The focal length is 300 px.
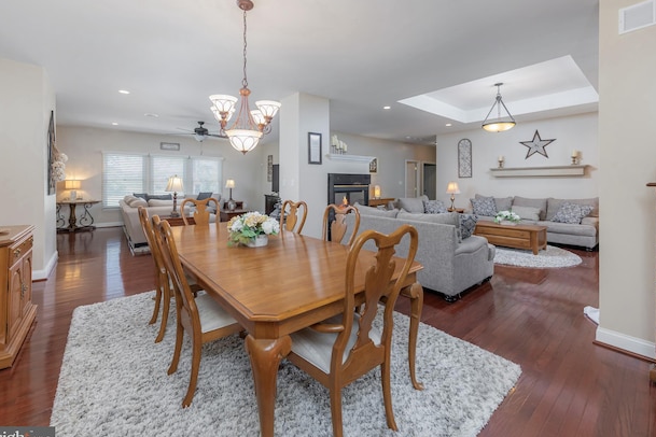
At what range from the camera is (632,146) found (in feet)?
6.87

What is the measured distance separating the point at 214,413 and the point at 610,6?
369 cm

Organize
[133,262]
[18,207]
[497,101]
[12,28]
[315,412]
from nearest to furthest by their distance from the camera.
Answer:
[315,412] → [12,28] → [18,207] → [133,262] → [497,101]

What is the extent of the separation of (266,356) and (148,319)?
2.07m

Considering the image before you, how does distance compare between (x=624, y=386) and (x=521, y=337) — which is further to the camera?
(x=521, y=337)

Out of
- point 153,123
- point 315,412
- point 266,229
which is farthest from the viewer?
point 153,123

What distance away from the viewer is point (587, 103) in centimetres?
532

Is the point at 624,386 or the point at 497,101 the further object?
the point at 497,101

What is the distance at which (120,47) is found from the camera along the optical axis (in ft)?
10.3

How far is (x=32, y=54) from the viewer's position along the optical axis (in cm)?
330

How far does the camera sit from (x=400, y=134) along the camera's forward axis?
8282mm

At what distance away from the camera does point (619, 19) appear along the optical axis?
2159 mm

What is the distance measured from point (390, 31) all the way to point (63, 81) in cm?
443

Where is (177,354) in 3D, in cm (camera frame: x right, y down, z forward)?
(-92, 83, 183)

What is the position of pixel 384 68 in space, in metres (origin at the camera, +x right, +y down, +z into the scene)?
(0.67, -1.81, 3.68)

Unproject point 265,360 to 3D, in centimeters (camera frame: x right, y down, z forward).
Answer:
(-23, 52, 111)

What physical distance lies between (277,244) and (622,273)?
8.23 feet

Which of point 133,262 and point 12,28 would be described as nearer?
point 12,28

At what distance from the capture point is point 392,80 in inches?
160

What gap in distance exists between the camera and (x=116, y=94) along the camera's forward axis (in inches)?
187

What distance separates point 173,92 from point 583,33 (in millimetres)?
5067

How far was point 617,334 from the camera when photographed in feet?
7.21

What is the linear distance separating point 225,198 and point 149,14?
25.3 feet
